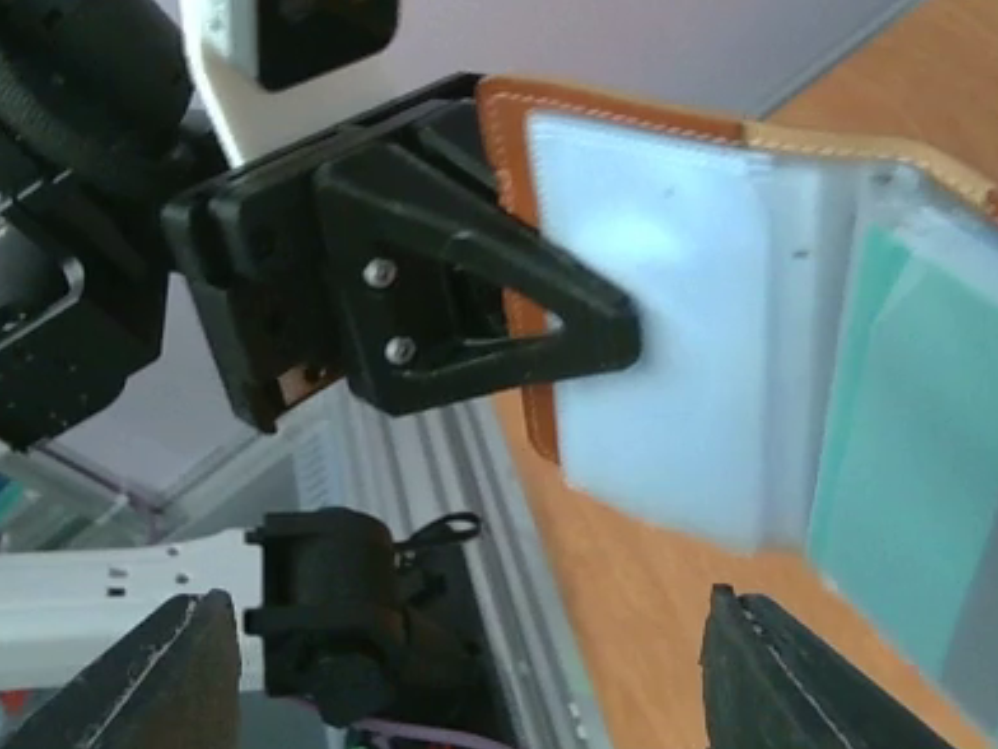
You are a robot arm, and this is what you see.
right of the claw: the card holder at x=897, y=380? (yes/no) Yes
Is the gripper going to be short of the card holder at x=897, y=380 even after moving 0.1 meters in the direction it points? (yes/no) No
